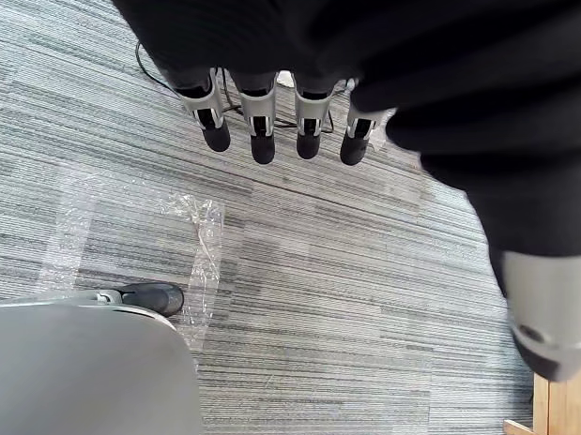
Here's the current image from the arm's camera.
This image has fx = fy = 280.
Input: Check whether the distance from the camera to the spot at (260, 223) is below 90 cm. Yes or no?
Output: yes
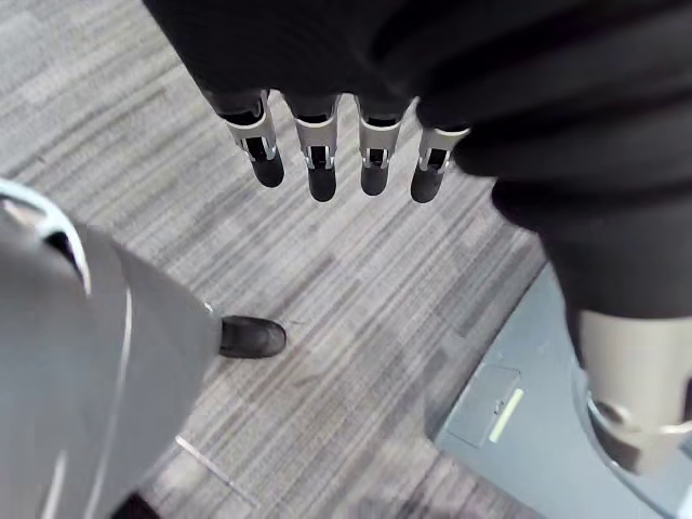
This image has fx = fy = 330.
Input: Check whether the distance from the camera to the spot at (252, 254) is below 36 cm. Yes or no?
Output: no
